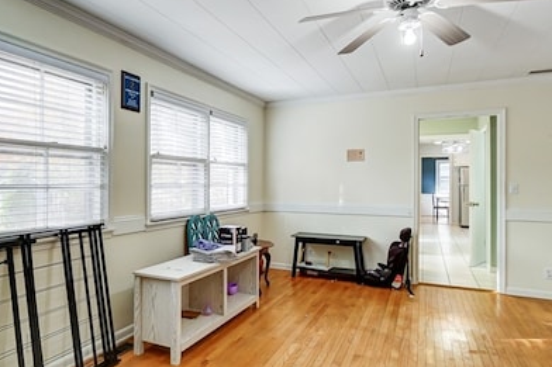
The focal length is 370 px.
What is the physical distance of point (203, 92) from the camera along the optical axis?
4077 millimetres

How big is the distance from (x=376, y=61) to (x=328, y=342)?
269 cm

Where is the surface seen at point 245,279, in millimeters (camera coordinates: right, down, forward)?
(-354, 1011, 3964)

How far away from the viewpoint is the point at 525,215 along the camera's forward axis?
4.82 m

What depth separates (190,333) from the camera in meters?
2.87

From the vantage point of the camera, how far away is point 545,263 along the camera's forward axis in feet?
15.7

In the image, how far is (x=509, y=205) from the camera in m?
4.87

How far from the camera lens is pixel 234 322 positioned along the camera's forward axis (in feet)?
11.4

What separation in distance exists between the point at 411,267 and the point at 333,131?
2061 millimetres

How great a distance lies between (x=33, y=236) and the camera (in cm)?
204

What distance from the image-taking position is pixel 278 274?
5385 mm

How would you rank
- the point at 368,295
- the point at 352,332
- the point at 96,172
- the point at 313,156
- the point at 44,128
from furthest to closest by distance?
the point at 313,156, the point at 368,295, the point at 352,332, the point at 96,172, the point at 44,128

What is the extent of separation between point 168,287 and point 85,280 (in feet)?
1.92

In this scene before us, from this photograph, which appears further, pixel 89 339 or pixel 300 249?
pixel 300 249

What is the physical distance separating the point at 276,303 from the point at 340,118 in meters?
2.73

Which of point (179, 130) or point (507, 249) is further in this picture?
point (507, 249)

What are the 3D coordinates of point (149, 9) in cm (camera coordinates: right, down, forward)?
(-90, -123, 251)

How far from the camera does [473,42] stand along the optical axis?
356 cm

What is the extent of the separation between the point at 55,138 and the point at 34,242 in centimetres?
71

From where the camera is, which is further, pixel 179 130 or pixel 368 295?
pixel 368 295

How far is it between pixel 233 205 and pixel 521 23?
3.33 metres

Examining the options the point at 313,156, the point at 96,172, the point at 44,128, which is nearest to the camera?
the point at 44,128

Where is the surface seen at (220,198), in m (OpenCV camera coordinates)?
(-0.72, 0.19, 4.56)
